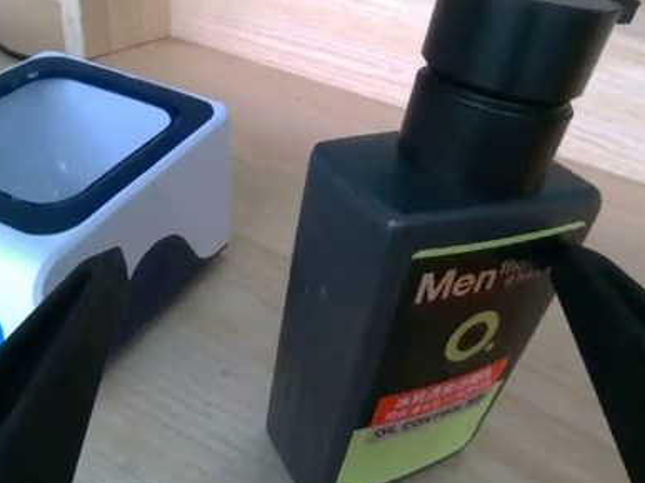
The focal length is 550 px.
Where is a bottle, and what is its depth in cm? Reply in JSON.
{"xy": [444, 202], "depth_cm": 10.2}
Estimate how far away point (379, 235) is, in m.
0.099
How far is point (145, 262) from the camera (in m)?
0.183
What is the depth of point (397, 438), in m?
0.141
